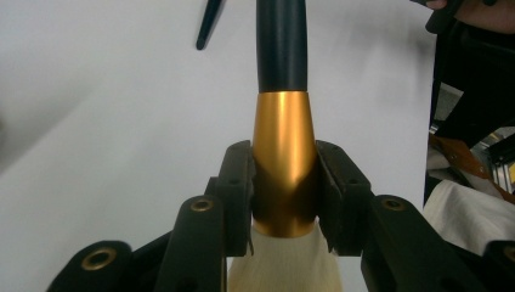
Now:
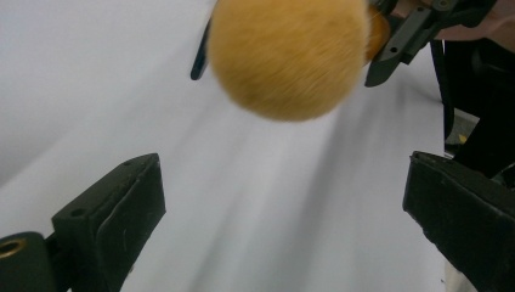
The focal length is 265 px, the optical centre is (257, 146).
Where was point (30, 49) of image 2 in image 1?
[42, 17]
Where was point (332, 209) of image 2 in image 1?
hidden
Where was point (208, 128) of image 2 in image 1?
[214, 94]
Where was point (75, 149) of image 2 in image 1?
[96, 111]
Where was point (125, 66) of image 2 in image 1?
[134, 35]
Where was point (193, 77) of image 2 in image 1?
[200, 46]
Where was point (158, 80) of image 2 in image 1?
[166, 50]
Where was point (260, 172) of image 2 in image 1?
hidden
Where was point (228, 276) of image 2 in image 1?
hidden
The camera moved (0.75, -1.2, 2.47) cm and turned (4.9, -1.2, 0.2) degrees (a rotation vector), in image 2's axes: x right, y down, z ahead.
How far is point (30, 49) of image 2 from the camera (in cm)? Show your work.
In image 1: (42, 17)
Lens distortion: small
Corrected for the turn = (42, 17) rotated by (-4.9, 1.2, -0.2) degrees = (58, 46)
Shift in x = 58 − 30 = 28 px
Pixels from centre = 58 − 257 = -199 px
Depth = (focal length × move right − pixels from centre × move ahead) ÷ shift = (265 × 0.75 − (-199) × 2.47) ÷ 28 = (198.75 − (-491.53)) ÷ 28 = 690.28 ÷ 28 = 24.7 cm
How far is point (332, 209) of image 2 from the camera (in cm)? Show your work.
In image 1: hidden, so can't triangulate
Estimated depth ≈ 20.9 cm
